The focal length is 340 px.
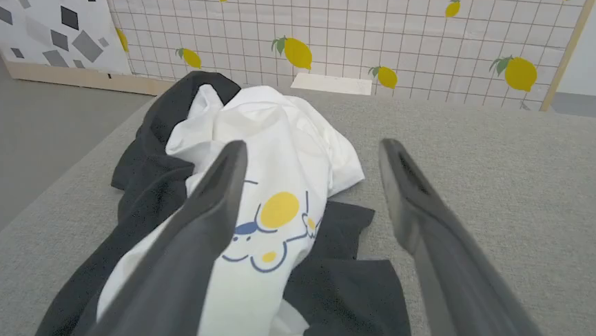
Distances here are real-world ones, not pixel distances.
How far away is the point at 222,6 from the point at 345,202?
81.9cm

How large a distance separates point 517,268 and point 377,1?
29.65 inches

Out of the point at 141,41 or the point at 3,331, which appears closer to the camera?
the point at 3,331

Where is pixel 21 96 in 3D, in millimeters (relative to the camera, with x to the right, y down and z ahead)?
(-1030, -261, 1210)

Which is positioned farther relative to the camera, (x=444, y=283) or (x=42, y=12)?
(x=42, y=12)

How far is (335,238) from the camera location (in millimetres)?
250

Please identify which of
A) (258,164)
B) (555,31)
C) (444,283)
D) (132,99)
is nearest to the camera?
(444,283)

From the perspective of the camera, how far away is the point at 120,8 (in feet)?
3.202

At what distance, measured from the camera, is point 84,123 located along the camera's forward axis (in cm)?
108.7

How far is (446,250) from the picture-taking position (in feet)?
0.291

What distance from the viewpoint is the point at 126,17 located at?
99.1cm

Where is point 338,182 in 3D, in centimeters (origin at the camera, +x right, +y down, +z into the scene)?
(3.4, 1.1, 29.2)

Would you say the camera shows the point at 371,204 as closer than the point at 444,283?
No

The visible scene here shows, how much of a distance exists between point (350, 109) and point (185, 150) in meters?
0.228

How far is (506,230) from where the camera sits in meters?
0.270

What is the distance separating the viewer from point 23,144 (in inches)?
39.83

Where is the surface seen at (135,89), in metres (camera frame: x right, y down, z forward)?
(-0.582, -0.281, 1.181)

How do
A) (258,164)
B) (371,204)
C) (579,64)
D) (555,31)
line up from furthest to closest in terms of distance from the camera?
(579,64), (555,31), (371,204), (258,164)

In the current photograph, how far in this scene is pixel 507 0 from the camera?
74.6 cm

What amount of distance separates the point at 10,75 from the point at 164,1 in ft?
2.936

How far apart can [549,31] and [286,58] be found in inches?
26.63

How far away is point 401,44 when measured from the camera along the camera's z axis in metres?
0.871

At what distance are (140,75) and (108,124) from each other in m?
0.198
